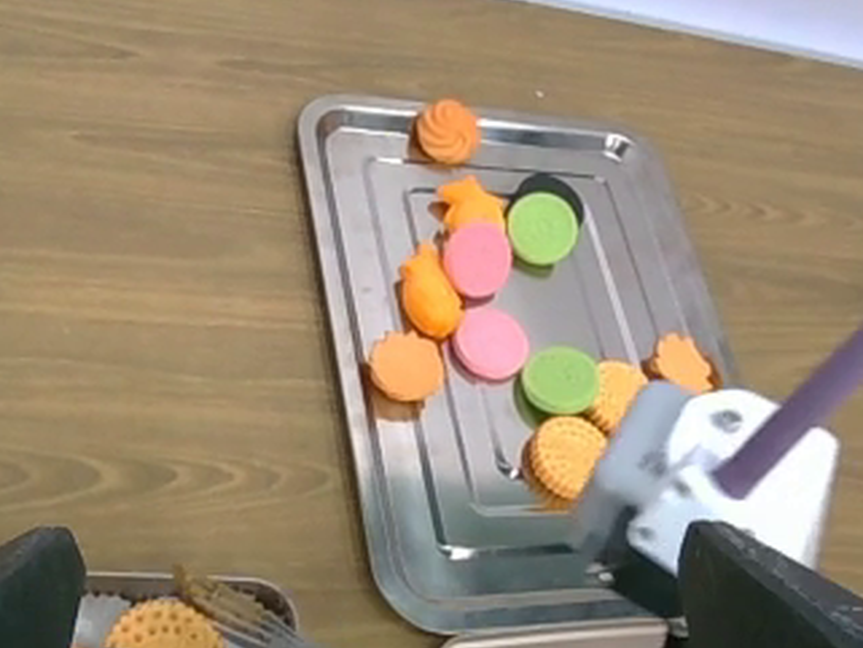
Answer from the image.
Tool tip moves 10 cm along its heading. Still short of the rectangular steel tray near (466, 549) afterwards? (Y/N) Y.
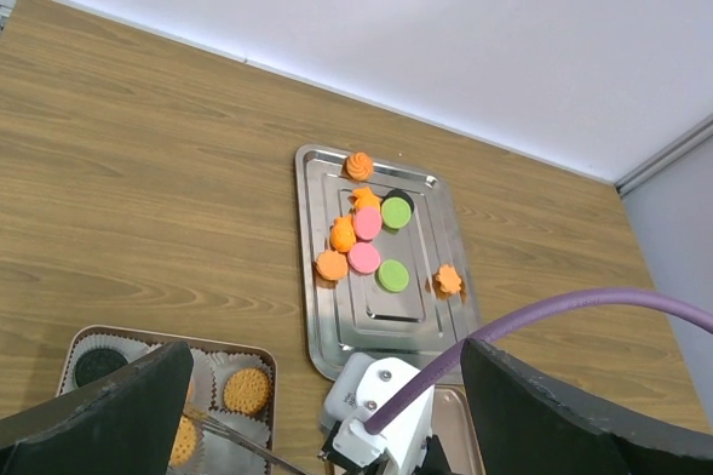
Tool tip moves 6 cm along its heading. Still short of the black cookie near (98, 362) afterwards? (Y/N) Y.
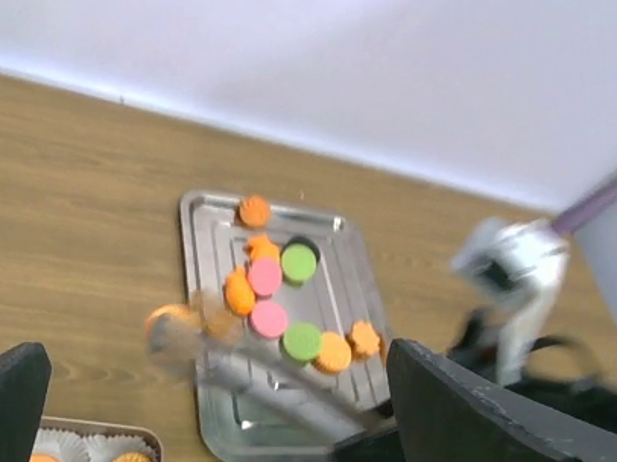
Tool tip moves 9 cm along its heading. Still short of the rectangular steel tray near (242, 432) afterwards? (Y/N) Y.
